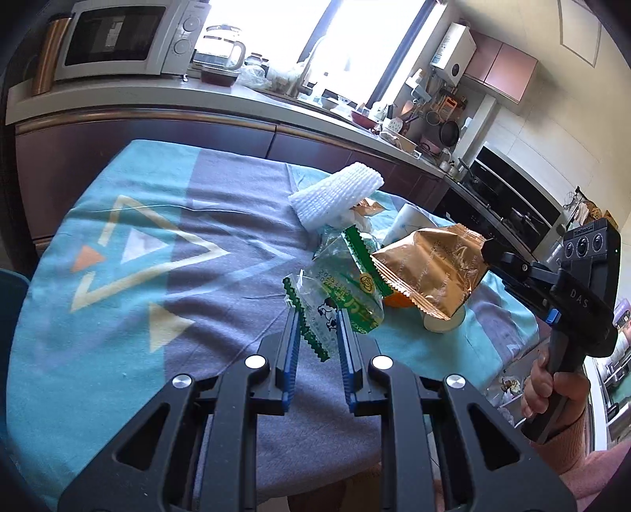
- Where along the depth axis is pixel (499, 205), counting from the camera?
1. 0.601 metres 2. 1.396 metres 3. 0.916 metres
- 2
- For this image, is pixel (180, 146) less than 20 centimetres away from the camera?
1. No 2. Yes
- 1
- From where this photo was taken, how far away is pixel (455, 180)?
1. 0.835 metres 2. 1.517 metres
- 2
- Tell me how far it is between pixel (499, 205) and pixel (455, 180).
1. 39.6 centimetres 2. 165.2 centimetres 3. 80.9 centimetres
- 1
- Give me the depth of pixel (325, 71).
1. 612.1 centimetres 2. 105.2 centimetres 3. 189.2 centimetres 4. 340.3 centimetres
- 2
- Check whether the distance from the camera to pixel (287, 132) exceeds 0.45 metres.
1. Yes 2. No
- 1
